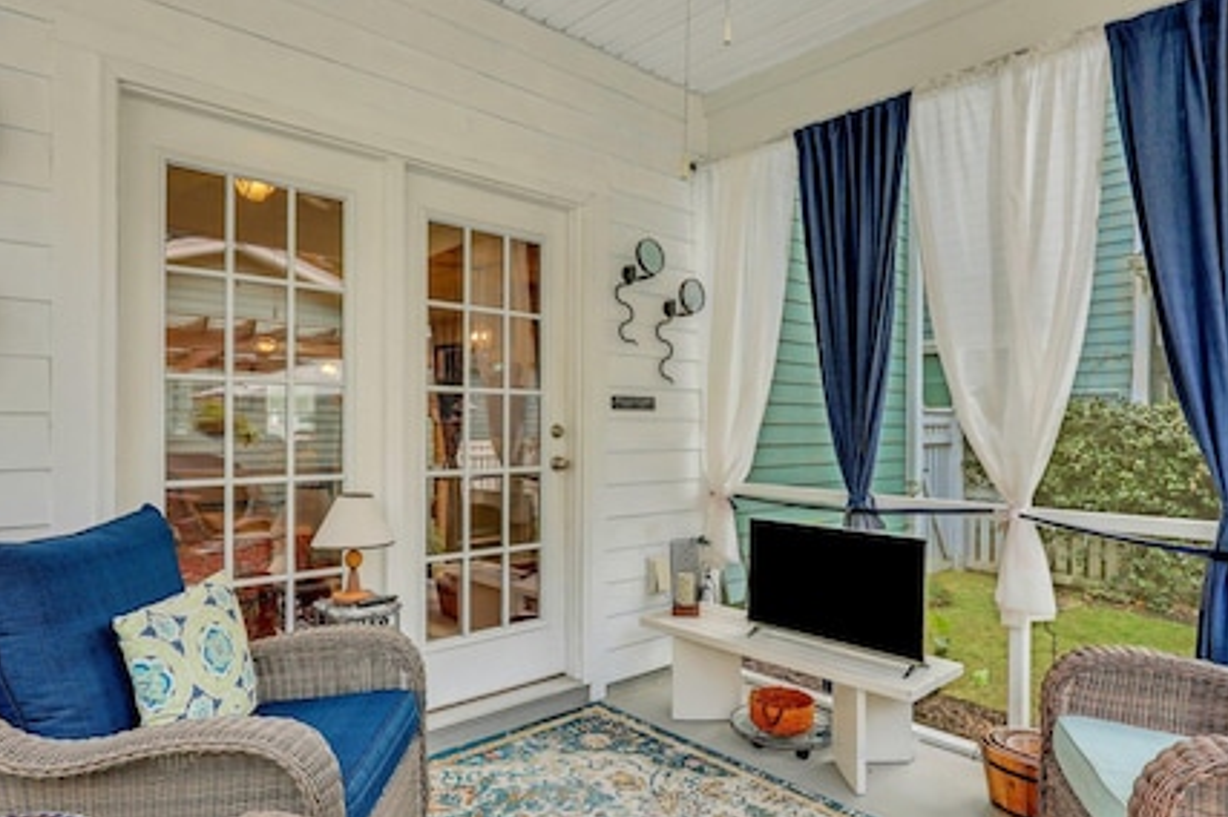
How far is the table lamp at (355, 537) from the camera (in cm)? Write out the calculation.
Endpoints: (354, 491), (353, 605)
Physical size ~ 38.6 cm
Size in pixels = sqrt((354 - 353)**2 + (605 - 491)**2) = 114 px
Focal length ~ 760 px
Distance from the camera = focal length * physical size / size in pixels = 760 * 38.6 / 114 = 257.3 cm
